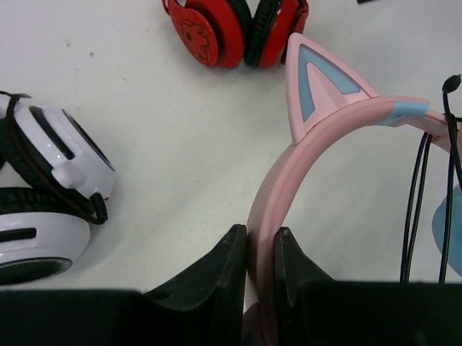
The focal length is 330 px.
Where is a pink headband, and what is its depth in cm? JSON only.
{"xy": [332, 102], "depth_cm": 15.1}
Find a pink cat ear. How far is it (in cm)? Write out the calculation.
Pixel: (323, 85)
Edge pixels: (289, 39), (332, 113)
Size in the image = √((332 - 289)² + (113 - 39)²) = 86 px
Actual size ≈ 3.9 cm
Depth = focal length × actual size / size in the image = 330 × 3.9 / 86 = 15.0 cm
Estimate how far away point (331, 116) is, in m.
0.15
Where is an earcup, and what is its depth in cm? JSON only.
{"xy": [262, 15], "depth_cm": 33.8}
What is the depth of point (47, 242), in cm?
23.6
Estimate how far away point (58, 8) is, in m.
0.38
